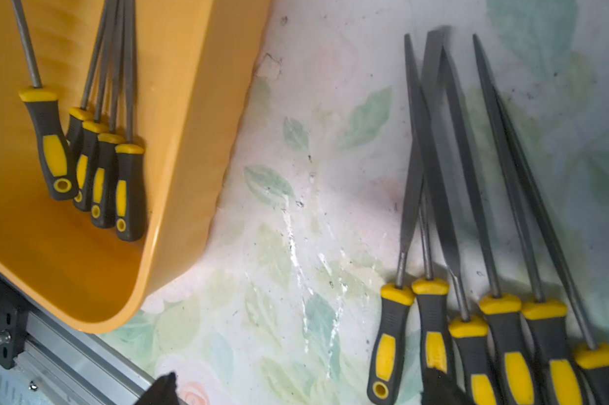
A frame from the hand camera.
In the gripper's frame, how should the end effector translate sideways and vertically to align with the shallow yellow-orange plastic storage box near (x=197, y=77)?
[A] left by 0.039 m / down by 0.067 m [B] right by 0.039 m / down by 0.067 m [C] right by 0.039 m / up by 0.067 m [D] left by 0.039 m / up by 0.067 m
[D]
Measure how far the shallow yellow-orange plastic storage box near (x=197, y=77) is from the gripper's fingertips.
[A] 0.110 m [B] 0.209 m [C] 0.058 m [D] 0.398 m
[A]
